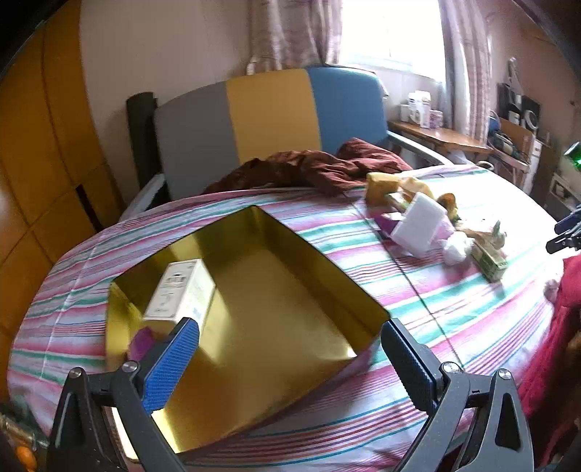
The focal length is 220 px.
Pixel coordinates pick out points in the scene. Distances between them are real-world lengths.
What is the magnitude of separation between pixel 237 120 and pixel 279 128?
0.620 ft

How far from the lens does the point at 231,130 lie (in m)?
0.834

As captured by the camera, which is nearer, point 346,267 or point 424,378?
point 424,378

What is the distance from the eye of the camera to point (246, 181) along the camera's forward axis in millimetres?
555

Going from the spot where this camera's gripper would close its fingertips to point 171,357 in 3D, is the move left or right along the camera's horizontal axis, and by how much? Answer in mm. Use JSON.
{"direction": "left", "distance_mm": 50}

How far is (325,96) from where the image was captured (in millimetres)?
831

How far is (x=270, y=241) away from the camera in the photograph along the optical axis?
35.0 cm

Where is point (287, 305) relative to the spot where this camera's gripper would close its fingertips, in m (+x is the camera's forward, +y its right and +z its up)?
(0.132, -0.002, -0.027)

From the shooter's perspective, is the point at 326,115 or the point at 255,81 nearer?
the point at 255,81

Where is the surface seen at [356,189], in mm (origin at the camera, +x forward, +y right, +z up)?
(462, 148, 141)

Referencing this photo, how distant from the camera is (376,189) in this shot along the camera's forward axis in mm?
391

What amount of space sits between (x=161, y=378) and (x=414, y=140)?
4.488 ft

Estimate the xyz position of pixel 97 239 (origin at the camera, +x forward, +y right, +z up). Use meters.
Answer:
(0.489, -0.582, 0.043)

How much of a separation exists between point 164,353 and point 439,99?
6.129ft

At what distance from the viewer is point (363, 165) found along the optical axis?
0.473 meters

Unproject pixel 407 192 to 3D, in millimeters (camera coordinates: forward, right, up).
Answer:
(370, 225, 115)

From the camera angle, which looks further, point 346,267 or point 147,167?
point 147,167

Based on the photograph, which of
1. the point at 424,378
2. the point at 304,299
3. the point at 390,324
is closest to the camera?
the point at 424,378

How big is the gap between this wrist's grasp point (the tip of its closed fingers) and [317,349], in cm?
11.0

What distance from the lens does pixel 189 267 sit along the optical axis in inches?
10.22

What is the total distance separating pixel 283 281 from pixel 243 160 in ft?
2.581

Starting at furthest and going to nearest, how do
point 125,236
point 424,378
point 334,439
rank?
point 125,236, point 334,439, point 424,378

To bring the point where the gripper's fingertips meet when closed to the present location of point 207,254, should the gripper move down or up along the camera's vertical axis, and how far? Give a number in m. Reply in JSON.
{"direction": "up", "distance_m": 0.034}

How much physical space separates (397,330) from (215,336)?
210mm

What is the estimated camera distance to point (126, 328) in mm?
245

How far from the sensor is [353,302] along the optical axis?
226mm

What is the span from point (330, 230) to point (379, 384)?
248 mm
